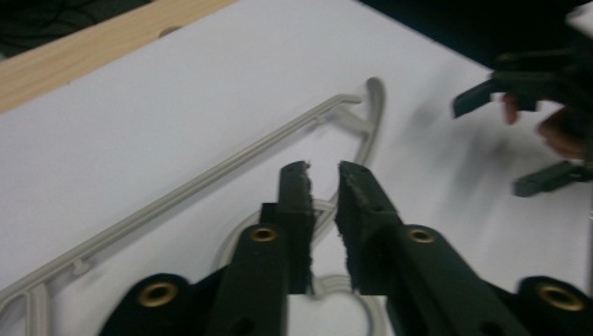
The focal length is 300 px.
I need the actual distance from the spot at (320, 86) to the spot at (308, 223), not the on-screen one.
306 millimetres or so.
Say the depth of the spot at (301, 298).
Roughly 226 millimetres from the viewpoint.
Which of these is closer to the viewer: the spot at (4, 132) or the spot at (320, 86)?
The spot at (4, 132), by the look of it.
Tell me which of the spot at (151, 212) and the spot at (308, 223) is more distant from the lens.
My answer is the spot at (151, 212).
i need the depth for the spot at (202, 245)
It's about 237 millimetres away.
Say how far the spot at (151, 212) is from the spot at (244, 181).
79 millimetres
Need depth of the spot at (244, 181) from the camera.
Approximately 274 millimetres.
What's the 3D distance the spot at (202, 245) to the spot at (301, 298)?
About 86 millimetres, straight-line.
